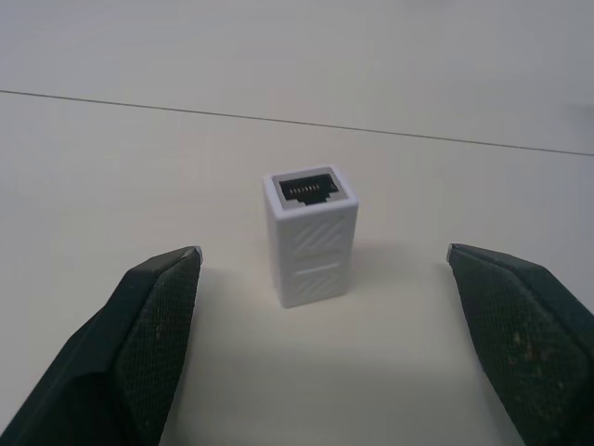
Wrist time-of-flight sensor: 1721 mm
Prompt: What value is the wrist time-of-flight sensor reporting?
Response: 1721 mm

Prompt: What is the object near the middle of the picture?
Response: It is a white plastic network cable coupler with a socket on its top end.

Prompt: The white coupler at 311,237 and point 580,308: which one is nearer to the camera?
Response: point 580,308

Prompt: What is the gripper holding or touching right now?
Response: Nothing

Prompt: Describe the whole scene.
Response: A small white coupler stands upright on a plain, pale surface, with its dark socket facing up. Two dark gripper fingers reach in from the lower left and lower right, one on each side of it. A thin dark line runs across the surface behind it.

